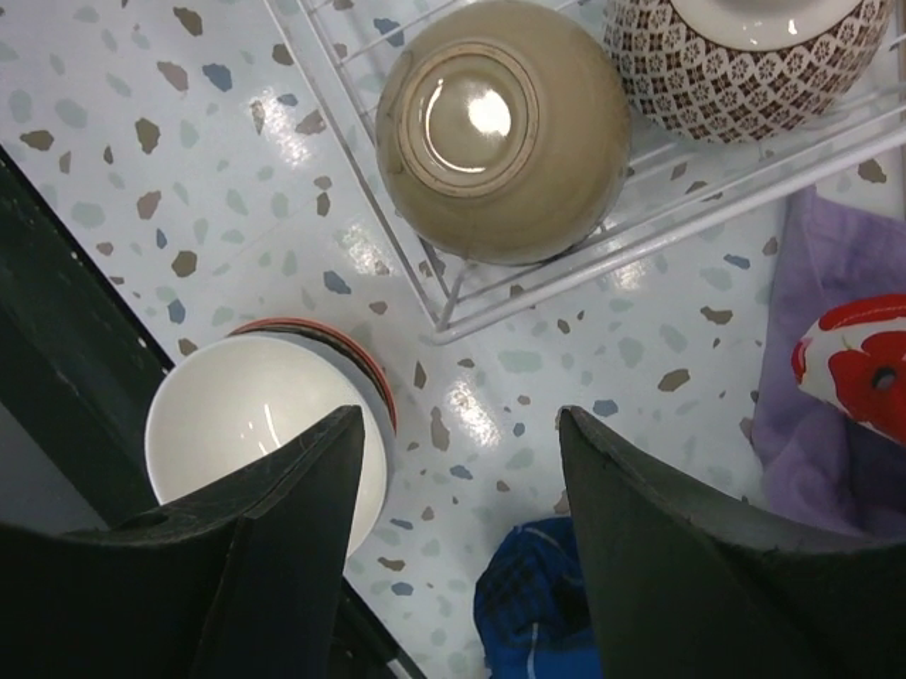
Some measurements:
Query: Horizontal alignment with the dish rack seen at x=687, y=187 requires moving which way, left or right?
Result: Right.
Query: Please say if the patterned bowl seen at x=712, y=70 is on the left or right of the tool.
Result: Right.
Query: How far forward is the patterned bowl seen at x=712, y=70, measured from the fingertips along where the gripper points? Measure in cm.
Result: Around 13.6 centimeters.
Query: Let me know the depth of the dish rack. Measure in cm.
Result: Around 31.9 centimeters.
